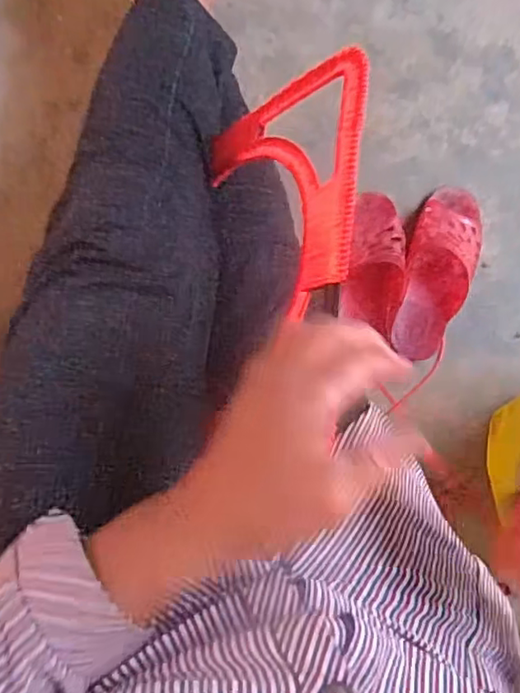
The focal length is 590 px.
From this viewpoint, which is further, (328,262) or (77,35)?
(77,35)

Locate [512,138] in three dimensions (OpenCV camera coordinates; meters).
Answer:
(0.349, -0.287, 0.780)

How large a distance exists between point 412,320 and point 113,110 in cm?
42.1

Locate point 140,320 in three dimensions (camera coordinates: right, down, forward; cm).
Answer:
(-8.5, -1.9, 44.8)

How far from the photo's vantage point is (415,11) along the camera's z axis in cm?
80.3

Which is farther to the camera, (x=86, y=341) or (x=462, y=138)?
(x=462, y=138)

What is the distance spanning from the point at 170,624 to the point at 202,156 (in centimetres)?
39.7

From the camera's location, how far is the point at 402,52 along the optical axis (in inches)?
31.41

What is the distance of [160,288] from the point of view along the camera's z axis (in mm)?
462

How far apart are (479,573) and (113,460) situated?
0.27 m

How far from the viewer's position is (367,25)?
2.631 feet

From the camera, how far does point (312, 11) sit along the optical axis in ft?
2.65

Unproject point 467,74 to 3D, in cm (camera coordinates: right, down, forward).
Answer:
(28.9, -37.6, 79.5)

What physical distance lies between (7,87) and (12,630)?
2.480 ft

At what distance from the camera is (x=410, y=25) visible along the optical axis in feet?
2.63

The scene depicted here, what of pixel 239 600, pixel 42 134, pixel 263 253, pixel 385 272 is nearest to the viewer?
pixel 239 600

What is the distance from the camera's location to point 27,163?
2.653 feet

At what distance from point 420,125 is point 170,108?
36.7 cm

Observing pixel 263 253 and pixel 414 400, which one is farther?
pixel 414 400

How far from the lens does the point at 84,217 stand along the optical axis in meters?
0.46

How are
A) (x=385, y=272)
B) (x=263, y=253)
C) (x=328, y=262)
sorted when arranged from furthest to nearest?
(x=385, y=272), (x=263, y=253), (x=328, y=262)

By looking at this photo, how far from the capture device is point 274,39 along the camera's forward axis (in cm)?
80.5

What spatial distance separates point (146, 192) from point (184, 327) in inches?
4.58
